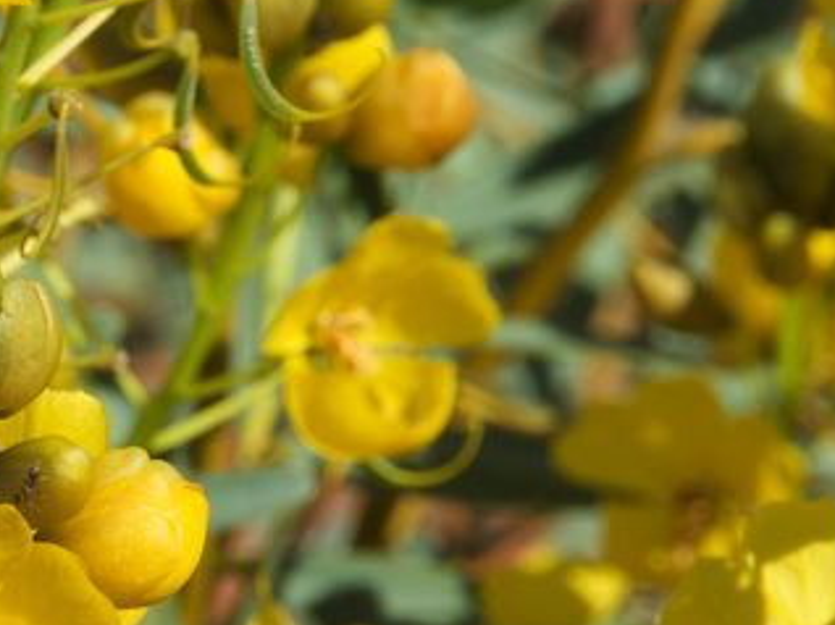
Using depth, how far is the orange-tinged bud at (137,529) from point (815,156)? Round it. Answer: 14 centimeters
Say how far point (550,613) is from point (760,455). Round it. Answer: 3 centimeters
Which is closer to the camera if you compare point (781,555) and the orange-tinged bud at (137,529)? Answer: the orange-tinged bud at (137,529)
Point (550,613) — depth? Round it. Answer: 45 centimeters
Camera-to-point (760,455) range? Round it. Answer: 43 centimeters
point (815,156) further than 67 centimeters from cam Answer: no
